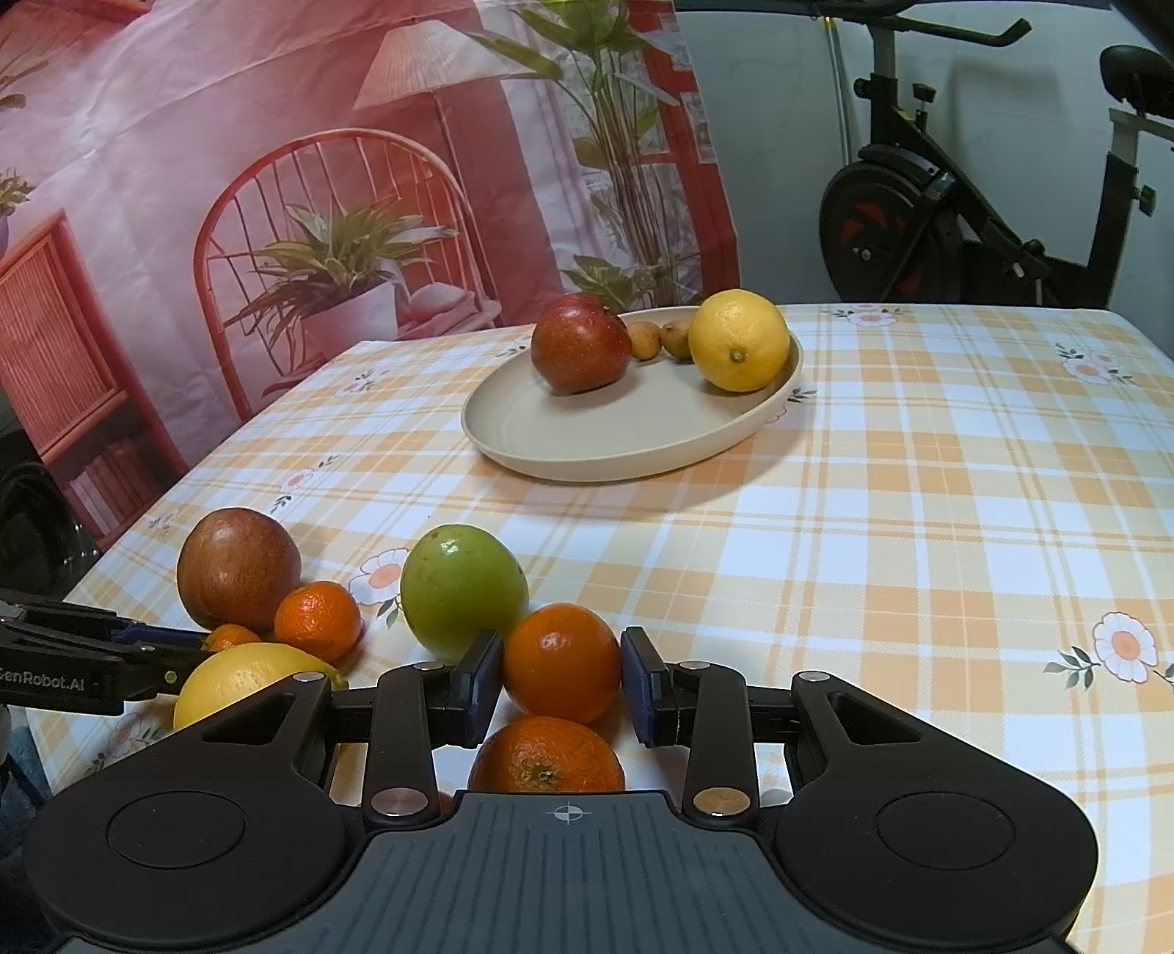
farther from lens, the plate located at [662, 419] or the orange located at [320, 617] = plate
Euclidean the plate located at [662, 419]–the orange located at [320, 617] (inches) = 7.8
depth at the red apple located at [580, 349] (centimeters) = 31.0
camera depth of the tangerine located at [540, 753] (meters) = 0.107
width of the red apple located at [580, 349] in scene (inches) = 2.4
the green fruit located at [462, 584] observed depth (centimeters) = 17.2
